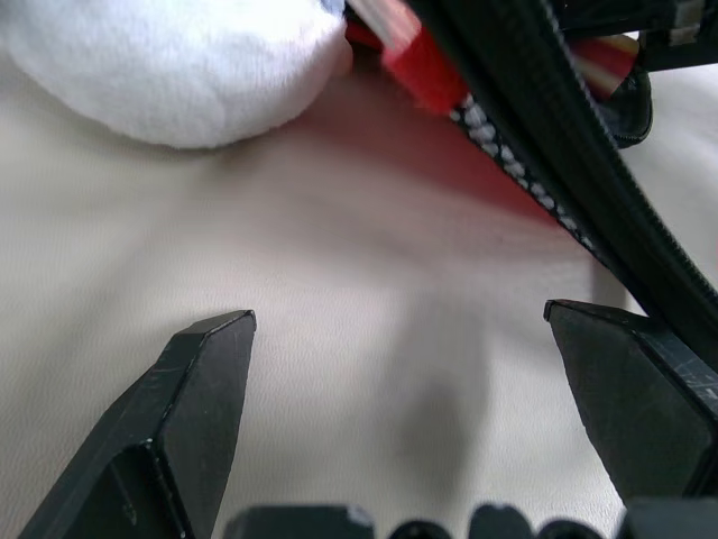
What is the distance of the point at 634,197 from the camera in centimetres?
6.4

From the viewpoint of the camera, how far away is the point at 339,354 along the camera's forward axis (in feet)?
0.36

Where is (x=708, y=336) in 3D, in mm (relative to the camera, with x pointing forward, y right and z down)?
(73, 58, 11)

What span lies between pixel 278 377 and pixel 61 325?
2.00 inches

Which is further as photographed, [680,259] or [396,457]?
[396,457]

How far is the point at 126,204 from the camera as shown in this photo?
11.8cm

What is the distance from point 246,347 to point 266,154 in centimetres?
6.8

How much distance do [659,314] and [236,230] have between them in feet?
0.32

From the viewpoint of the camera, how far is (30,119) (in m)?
0.12

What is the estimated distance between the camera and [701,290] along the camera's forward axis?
7.2cm

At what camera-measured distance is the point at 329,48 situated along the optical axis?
11.3 centimetres

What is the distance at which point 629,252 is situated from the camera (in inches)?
2.71

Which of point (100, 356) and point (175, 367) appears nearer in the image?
point (175, 367)

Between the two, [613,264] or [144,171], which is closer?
[613,264]

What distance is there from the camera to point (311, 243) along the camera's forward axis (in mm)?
124

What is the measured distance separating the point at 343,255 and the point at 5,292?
0.08m

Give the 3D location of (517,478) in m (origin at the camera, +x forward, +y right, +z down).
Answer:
(0.102, 0.037, 0.049)

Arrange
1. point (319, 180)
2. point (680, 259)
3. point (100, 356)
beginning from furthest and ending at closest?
1. point (319, 180)
2. point (100, 356)
3. point (680, 259)

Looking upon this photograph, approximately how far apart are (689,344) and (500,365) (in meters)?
0.05

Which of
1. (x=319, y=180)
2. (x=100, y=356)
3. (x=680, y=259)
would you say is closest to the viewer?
(x=680, y=259)

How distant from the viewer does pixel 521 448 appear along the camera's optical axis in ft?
0.35

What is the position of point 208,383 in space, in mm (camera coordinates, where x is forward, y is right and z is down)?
(73, -25, 19)
